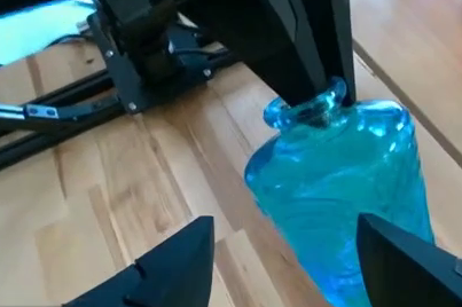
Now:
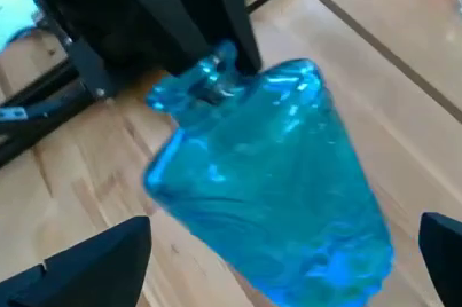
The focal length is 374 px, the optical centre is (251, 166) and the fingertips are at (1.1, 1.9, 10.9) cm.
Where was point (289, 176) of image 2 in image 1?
[375, 198]
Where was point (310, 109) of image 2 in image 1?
[405, 146]
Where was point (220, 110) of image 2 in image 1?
[323, 134]
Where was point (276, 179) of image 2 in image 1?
[364, 197]
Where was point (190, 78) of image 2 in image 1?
[306, 104]
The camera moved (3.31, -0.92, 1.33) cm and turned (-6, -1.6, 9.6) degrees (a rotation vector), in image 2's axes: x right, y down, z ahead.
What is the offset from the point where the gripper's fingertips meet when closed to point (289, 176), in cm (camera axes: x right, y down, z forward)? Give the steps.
In image 1: (375, 198)
Lens distortion: small
Corrected for the turn = (375, 198) rotated by (6, 1.6, -9.6) degrees = (387, 137)
Shift in x = 387 - 289 = 98 px
Pixels from centre = 387 - 251 = 136 px
Depth = (focal length × move right - pixels from centre × move ahead) / shift = (374 × 3.31 - 136 × 1.33) / 98 = (1237.94 - 180.88) / 98 = 1057.06 / 98 = 10.8 cm
Right of the camera = (x - centre x) × depth / focal length = (289 - 251) × 10.8 / 374 = 1.1 cm
Down from the camera = (y - centre y) × depth / focal length = (176 - 166) × 10.8 / 374 = 0.3 cm
From the fingertips = (right, down, depth) - fingertips = (1.1, 0.3, 10.8) - (1.1, 1.9, 10.9) = (0.0, -1.6, -0.1) cm
Is that point where the fingertips would close? maybe
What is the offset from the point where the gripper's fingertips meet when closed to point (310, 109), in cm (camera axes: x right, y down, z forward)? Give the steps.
In image 1: (405, 146)
Lens distortion: small
Corrected for the turn = (405, 146) rotated by (6, 1.6, -9.6) degrees = (411, 79)
Shift in x = 411 - 310 = 101 px
Pixels from centre = 411 - 251 = 160 px
Depth = (focal length × move right - pixels from centre × move ahead) / shift = (374 × 3.31 - 160 × 1.33) / 101 = (1237.94 - 212.8) / 101 = 1025.14 / 101 = 10.1 cm
Right of the camera = (x - centre x) × depth / focal length = (310 - 251) × 10.1 / 374 = 1.6 cm
Down from the camera = (y - centre y) × depth / focal length = (109 - 166) × 10.1 / 374 = -1.5 cm
From the fingertips = (right, down, depth) - fingertips = (1.6, -1.5, 10.1) - (1.1, 1.9, 10.9) = (0.5, -3.4, -0.8) cm
Is that point where the fingertips would close? no
